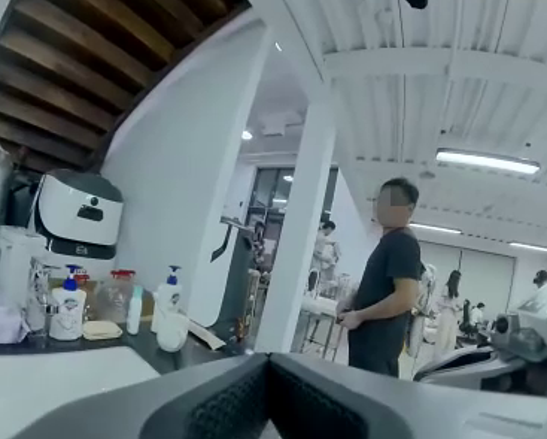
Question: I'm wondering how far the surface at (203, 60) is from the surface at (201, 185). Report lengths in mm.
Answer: Approximately 1210 mm.

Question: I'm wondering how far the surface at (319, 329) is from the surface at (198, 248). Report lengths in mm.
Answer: Approximately 2065 mm.

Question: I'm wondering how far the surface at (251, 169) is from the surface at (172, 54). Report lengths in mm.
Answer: Approximately 3944 mm.

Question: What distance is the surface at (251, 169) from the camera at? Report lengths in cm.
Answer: About 542.4 cm from the camera.

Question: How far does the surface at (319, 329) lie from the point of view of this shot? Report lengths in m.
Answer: The camera is 2.497 m from the surface at (319, 329).

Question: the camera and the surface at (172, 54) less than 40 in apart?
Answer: no

